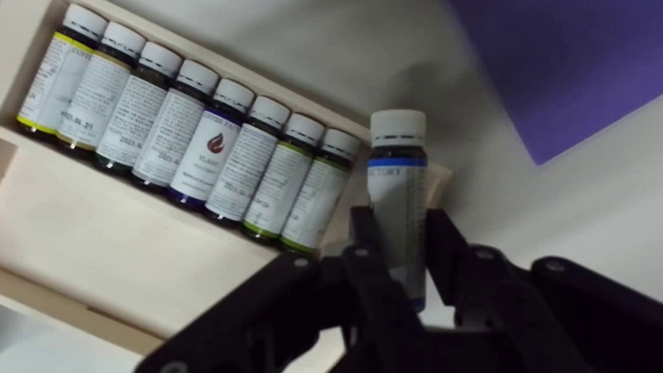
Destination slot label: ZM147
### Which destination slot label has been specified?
ZM147

### What is the distance between the camera and the point at (338,118)? Use cm. Leave out the unit.
25.7

### Estimate the camera's range to the spot seen at (585,51). Use cm. Leave out the unit.
28.8

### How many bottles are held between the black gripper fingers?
There is one bottle held between the gripper fingers.

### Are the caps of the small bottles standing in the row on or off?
On

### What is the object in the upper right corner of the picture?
A flat purple sheet or panel

### So how far away from us is the point at (363,249) in this picture? Use cm. Leave out the unit.
12.9

